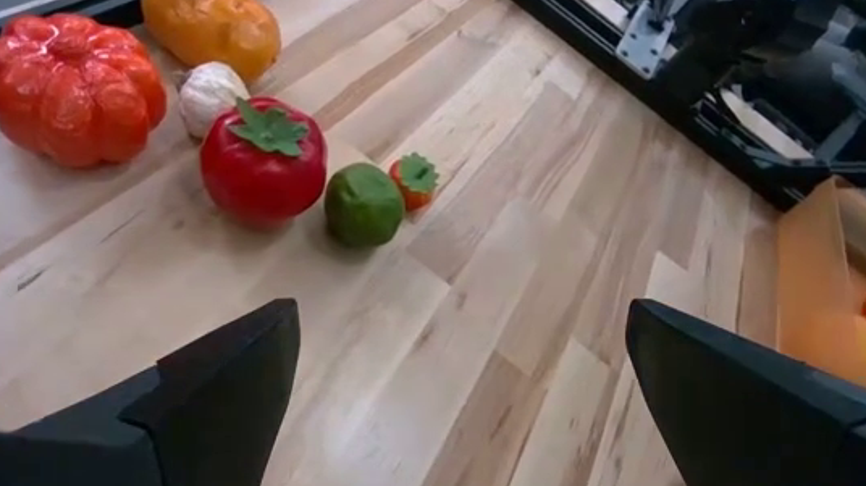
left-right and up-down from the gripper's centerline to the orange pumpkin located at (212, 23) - 5.4 inches left; 2.7 inches up.
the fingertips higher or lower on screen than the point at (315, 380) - Higher.
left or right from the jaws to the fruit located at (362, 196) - Left.
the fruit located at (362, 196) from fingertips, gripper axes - 1.7 inches left; 1.0 inches down; 7.5 inches forward.
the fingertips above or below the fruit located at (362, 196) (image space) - Below.
